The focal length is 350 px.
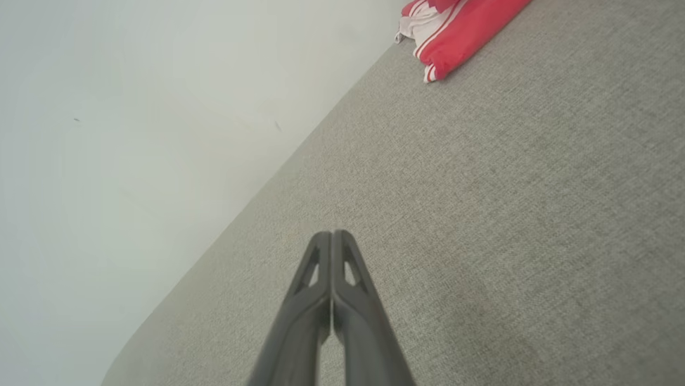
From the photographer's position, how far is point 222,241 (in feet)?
1.418

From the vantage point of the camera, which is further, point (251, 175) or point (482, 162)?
point (251, 175)

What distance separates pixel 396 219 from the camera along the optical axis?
0.697ft

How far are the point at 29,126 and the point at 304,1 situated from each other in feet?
1.554

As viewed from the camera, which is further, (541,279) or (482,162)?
(482,162)

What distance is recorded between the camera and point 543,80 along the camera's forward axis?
0.193m

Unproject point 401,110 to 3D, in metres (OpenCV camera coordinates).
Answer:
(0.047, -0.064, 0.283)

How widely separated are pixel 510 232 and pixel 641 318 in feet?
0.190

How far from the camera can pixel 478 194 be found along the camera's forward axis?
0.588 ft

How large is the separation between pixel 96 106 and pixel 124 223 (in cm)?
21.8

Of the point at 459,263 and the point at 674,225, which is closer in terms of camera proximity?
the point at 674,225

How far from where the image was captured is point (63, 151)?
1.897 ft

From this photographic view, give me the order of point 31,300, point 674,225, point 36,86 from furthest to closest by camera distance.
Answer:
point 31,300 > point 36,86 > point 674,225

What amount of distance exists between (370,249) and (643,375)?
140 millimetres

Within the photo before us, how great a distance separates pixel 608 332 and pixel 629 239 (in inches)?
1.38

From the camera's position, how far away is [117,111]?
56.2 centimetres

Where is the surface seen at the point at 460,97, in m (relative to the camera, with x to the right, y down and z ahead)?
(0.077, -0.062, 0.236)

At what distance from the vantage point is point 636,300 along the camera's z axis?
110mm

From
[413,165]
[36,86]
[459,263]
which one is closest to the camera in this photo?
[459,263]

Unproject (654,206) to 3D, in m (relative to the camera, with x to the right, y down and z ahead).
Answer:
(0.112, 0.005, 0.122)

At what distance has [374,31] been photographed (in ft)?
1.825

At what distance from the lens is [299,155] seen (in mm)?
421

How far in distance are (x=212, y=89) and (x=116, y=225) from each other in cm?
32.6
